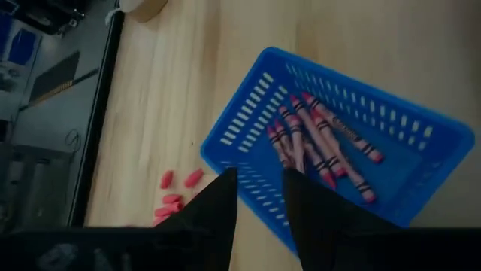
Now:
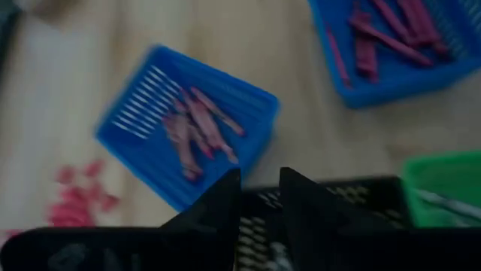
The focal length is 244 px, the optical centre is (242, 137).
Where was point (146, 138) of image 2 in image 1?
[248, 151]
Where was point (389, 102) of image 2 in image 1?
out of view
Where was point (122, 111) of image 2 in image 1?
[229, 126]
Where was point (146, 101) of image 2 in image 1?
[251, 112]
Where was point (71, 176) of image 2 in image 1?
[172, 182]
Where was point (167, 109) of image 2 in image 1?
[270, 117]
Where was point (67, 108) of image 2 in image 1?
[165, 111]
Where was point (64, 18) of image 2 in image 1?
[159, 19]
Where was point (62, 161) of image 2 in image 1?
[164, 166]
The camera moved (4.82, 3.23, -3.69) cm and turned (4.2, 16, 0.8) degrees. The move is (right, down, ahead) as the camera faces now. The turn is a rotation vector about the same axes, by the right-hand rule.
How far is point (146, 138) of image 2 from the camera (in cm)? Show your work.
In image 1: (248, 151)
Lens distortion: small
Corrected for the turn = (248, 151) rotated by (-4.2, -16, -0.8) degrees = (179, 170)
Parallax in x = 179 - 146 = 33 px
Pixels from centre = 179 - 242 = -63 px
Depth = (focal length × move right - pixels from centre × move ahead) / parallax = (244 × 4.82 - (-63) × (-3.69)) / 33 = (1176.08 - 232.47) / 33 = 943.61 / 33 = 28.6 cm
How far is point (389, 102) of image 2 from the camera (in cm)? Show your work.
In image 1: out of view, so can't triangulate
Estimated depth ≈ 21.2 cm
